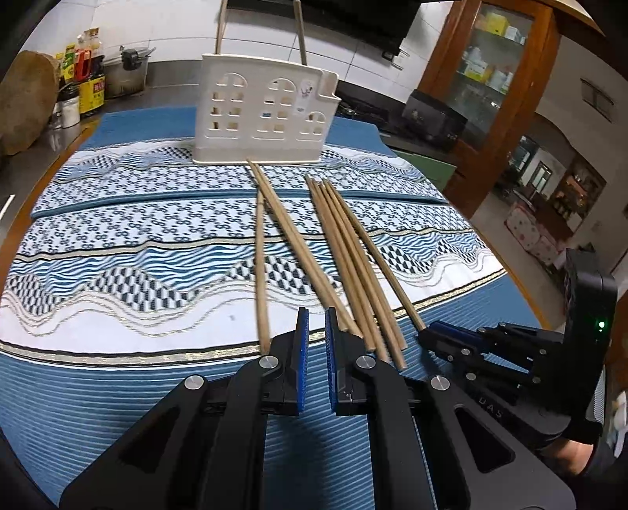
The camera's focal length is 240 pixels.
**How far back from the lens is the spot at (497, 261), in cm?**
Looking through the camera, the spot at (497, 261) is about 33.9 cm away.

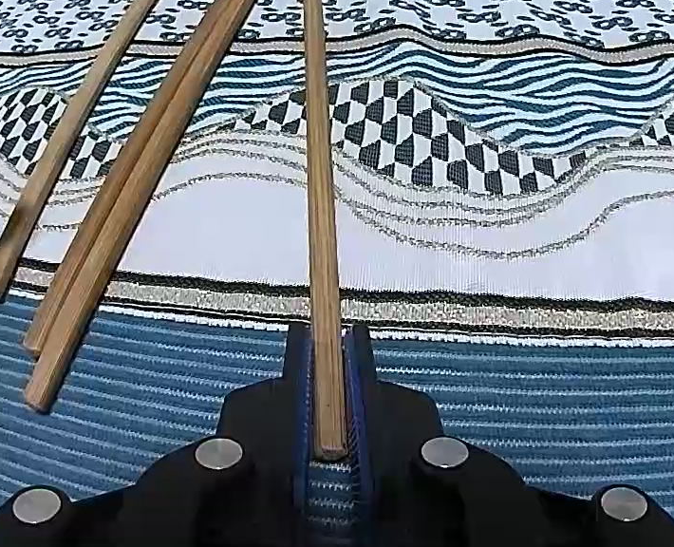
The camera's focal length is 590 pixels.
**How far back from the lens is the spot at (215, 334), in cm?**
Looking through the camera, the spot at (215, 334) is about 14.0 cm away.

